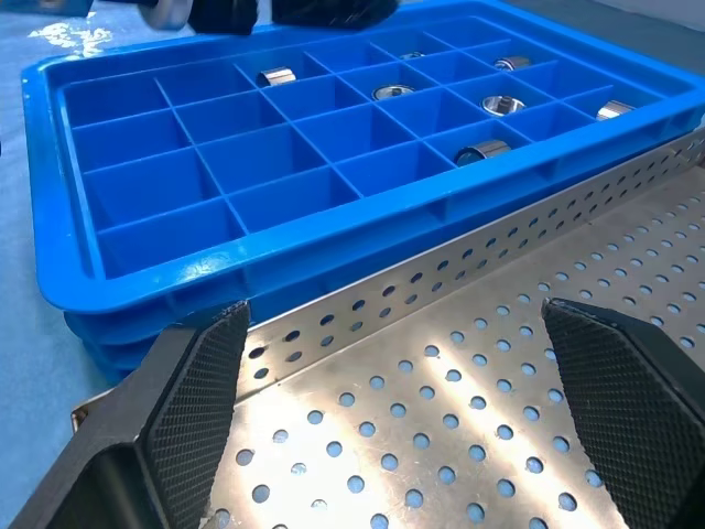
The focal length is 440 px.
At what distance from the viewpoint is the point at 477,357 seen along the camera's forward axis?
0.203 m

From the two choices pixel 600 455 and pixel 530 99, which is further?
pixel 530 99

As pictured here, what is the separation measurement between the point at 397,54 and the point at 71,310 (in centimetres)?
34.1

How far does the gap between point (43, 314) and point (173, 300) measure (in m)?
0.106

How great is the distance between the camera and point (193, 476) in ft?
0.232

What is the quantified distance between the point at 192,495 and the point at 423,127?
291 millimetres

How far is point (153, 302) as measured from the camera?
15.3cm

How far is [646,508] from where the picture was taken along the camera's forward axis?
0.069m

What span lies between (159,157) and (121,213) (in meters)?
0.038

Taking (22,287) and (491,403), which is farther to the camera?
(22,287)

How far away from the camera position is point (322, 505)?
0.511ft

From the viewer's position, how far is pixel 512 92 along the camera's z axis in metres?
0.322

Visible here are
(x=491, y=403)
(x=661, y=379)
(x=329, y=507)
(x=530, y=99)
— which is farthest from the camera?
(x=530, y=99)

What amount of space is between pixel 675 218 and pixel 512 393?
18.4cm

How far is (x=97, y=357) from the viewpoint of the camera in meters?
0.164

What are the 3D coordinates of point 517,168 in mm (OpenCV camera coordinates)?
(80, -47, 207)

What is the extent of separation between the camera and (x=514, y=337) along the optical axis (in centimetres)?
21.0

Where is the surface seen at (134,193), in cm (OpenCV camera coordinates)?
(-11.5, -4.0, 23.4)

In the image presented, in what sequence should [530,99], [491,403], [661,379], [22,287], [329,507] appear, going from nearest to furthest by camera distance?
[661,379] → [329,507] → [491,403] → [22,287] → [530,99]

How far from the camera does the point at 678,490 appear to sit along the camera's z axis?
0.206 feet

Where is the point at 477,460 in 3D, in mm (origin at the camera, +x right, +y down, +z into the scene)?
(50, 75, 170)

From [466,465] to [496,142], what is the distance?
0.180m

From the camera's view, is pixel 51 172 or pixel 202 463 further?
pixel 51 172
